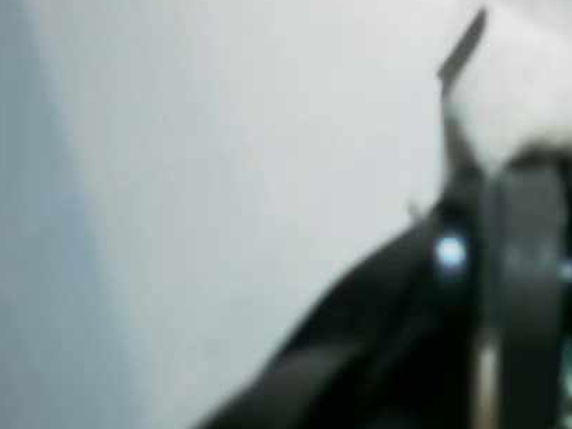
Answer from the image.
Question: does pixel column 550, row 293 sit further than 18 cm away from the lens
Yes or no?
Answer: No

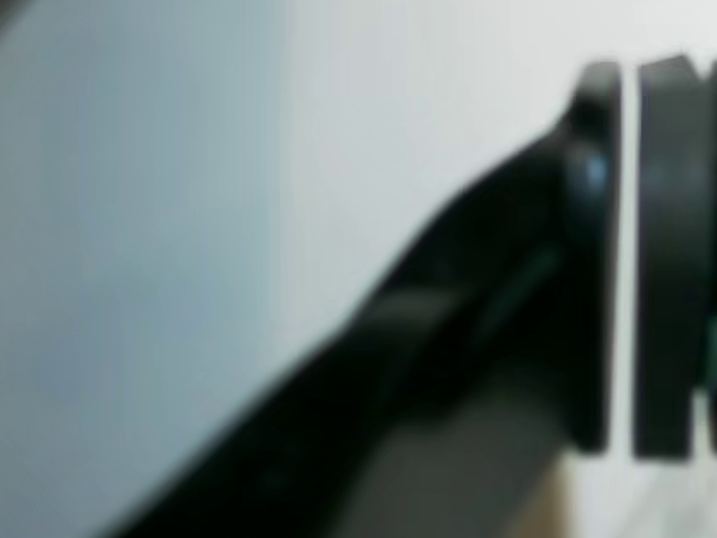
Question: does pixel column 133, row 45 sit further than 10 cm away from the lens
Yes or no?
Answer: Yes

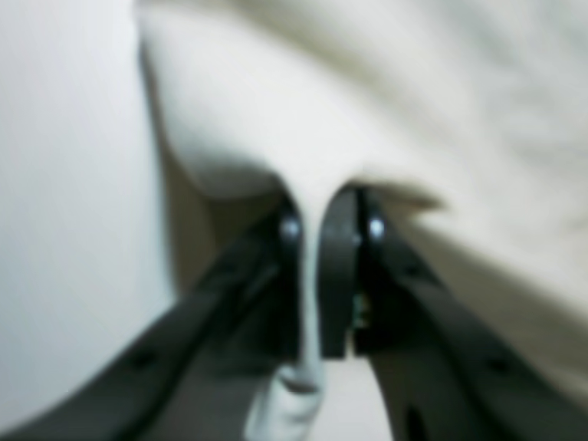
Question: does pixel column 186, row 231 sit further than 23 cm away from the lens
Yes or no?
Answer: No

